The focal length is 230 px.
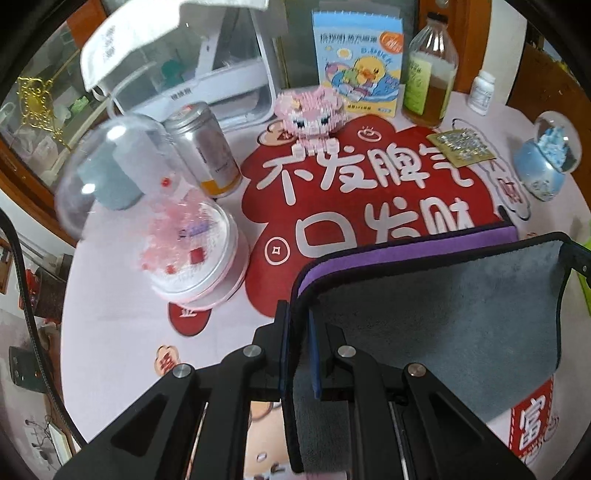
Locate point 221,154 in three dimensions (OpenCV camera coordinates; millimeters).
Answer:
(-79, -105, 223)

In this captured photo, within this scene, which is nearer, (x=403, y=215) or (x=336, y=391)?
(x=336, y=391)

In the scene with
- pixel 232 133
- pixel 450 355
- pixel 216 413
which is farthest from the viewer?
pixel 232 133

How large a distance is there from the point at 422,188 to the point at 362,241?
0.11m

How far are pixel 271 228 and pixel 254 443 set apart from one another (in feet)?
0.71

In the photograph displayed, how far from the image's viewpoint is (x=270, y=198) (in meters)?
0.25

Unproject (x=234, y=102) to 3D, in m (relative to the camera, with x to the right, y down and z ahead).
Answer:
(-0.089, -0.221, 0.279)

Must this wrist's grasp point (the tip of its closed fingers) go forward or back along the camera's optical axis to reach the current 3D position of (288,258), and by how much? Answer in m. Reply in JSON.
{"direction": "forward", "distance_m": 0.088}

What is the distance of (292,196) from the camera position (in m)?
0.25

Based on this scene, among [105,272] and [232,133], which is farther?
[232,133]

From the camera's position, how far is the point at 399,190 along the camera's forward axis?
0.24 metres

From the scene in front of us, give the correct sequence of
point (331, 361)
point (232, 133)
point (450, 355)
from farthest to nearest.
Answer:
point (232, 133), point (450, 355), point (331, 361)

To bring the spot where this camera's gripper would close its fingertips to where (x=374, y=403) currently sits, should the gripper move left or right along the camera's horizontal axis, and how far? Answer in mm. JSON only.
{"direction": "right", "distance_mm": 23}

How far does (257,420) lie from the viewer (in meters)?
0.16

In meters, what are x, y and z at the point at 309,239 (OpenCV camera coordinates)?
(0.015, -0.011, 0.225)

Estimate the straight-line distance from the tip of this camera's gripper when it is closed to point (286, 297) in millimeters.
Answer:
73

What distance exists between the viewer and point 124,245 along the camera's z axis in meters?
0.26

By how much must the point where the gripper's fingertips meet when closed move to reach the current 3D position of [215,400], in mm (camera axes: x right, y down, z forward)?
(-23, 9, -78)

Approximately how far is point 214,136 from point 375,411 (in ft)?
0.81

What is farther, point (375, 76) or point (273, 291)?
point (375, 76)

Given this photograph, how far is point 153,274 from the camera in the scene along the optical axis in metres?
0.18

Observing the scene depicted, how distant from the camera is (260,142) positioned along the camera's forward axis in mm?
304

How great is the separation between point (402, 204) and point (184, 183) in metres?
0.21

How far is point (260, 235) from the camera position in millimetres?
235

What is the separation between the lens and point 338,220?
229 mm

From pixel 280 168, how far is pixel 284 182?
26 millimetres

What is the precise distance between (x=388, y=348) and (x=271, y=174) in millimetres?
229
